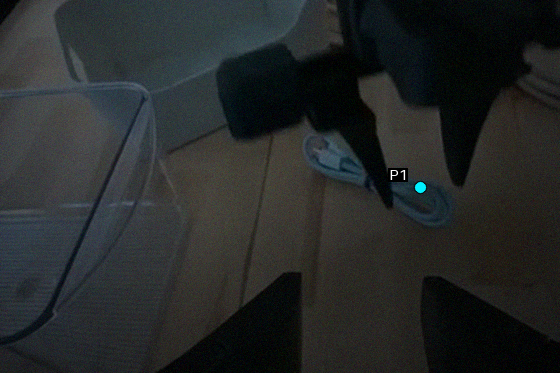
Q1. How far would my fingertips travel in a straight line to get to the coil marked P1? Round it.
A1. 0.21m.

